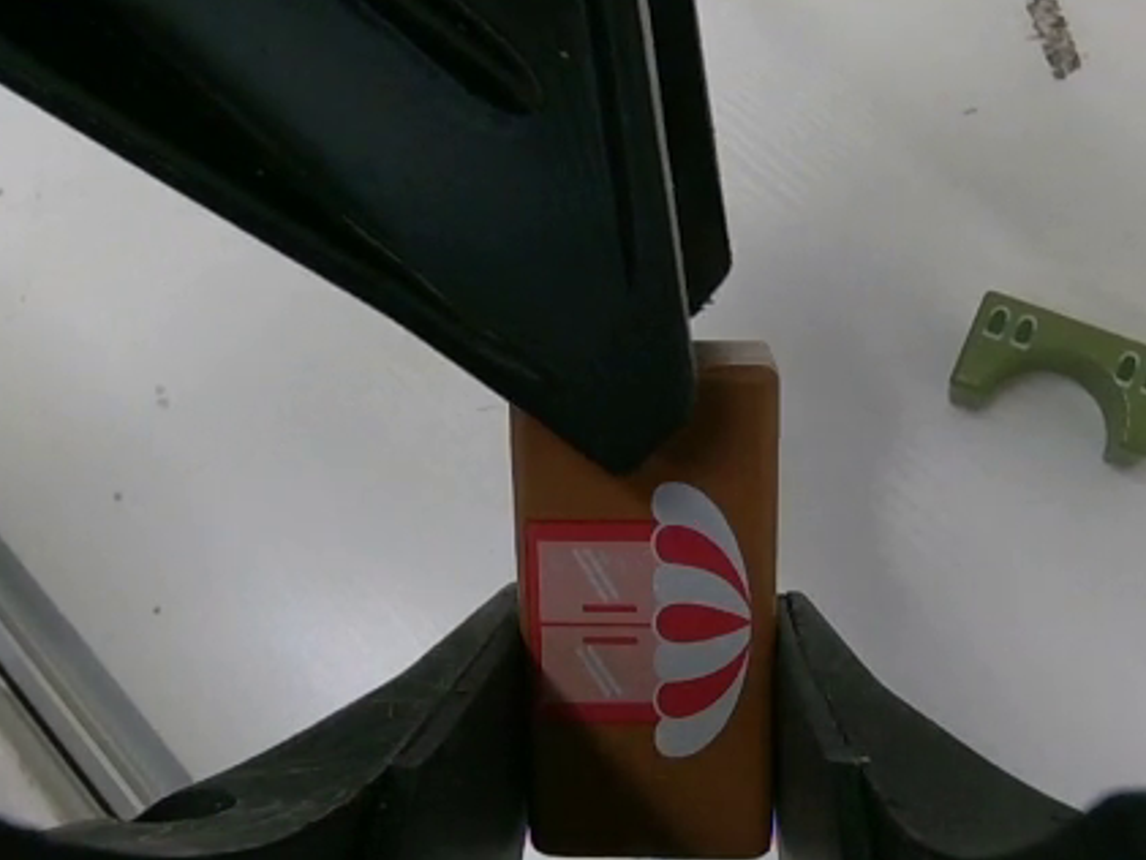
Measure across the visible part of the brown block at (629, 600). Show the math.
True size ≈ 2.8 cm
Edges: (524, 600), (774, 600)
Size in pixels = 774 - 524 = 250 px
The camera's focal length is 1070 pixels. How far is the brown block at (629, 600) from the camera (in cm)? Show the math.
Distance from the camera = focal length · true size / size in pixels = 1070 · 2.8 / 250 = 12.0 cm
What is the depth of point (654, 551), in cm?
11.9
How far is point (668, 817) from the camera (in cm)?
12.7
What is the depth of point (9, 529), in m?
0.402
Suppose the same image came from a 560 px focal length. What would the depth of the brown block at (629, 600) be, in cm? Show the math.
Distance from the camera = focal length · true size / size in pixels = 560 · 2.8 / 250 = 6.3 cm
